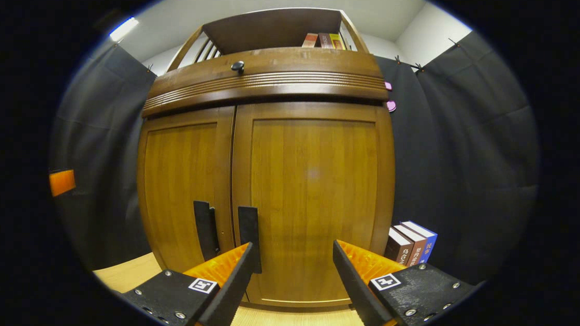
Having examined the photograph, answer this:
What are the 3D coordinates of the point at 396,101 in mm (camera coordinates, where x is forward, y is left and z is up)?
(790, -647, 425)

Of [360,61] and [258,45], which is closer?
[360,61]

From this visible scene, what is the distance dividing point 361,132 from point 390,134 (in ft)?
0.196

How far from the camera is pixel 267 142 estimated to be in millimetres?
275

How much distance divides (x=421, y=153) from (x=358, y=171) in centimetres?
78.9

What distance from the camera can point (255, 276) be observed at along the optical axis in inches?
10.06

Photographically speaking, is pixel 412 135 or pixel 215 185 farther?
pixel 412 135

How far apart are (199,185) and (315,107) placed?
264mm

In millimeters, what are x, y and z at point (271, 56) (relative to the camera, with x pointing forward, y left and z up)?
(290, 40, 263)

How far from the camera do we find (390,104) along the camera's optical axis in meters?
0.797

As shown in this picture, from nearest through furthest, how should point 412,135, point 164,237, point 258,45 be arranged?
point 164,237, point 258,45, point 412,135

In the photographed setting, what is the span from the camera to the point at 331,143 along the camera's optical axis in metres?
0.266

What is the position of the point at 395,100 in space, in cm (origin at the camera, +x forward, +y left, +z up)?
(79.4, -63.9, 43.7)

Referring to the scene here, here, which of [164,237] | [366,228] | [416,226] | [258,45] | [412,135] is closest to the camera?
[366,228]

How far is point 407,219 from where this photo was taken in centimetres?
69.8

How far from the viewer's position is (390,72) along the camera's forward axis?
0.827m

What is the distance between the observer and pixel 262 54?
0.293m

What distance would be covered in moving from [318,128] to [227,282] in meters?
0.263

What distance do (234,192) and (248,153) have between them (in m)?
0.080

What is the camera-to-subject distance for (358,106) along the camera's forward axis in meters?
0.267

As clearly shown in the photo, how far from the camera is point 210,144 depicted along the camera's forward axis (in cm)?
28.1

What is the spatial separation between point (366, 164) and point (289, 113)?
0.164 meters

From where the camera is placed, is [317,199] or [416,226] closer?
[317,199]
